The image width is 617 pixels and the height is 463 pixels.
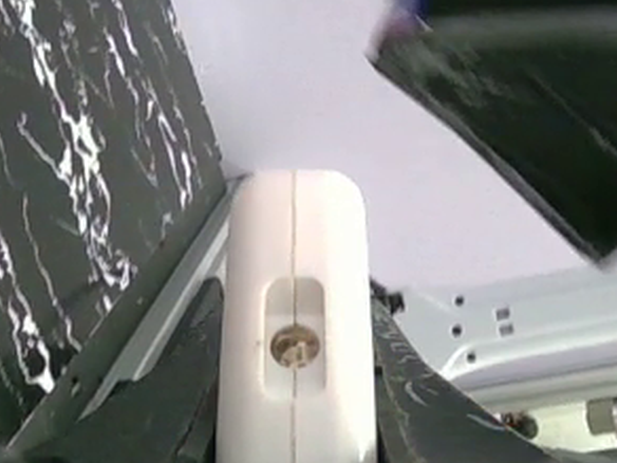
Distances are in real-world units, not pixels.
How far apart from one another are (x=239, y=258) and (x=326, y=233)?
0.010 metres

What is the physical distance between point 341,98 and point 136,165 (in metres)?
0.288

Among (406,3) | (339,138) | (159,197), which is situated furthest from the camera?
(339,138)

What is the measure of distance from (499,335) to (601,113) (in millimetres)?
319

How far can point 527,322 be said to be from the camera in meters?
0.502

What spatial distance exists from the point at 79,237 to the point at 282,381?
1.334 feet

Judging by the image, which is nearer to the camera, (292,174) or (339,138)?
(292,174)

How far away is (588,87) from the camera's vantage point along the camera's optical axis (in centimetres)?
19.8

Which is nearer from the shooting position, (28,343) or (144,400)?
(144,400)

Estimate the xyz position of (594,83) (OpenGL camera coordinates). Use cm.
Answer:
(6.9, 3.6, -19.7)

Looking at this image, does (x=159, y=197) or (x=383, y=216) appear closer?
(x=159, y=197)

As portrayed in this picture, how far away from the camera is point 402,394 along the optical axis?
9.9 centimetres

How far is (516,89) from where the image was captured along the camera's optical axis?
204mm

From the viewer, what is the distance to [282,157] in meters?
0.831

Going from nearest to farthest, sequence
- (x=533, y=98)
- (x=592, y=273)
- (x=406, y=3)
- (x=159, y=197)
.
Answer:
(x=533, y=98) < (x=406, y=3) < (x=592, y=273) < (x=159, y=197)

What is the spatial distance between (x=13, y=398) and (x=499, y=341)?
0.920ft

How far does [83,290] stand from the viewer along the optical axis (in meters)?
0.461

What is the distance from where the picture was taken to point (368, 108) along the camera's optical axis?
0.799 metres

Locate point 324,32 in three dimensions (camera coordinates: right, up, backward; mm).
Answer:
(15, 188, -773)

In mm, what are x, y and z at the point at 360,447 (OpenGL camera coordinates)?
(5, -21, -81)

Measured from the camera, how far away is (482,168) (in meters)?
0.809

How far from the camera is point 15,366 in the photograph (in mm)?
385

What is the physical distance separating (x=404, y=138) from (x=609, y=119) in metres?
0.609
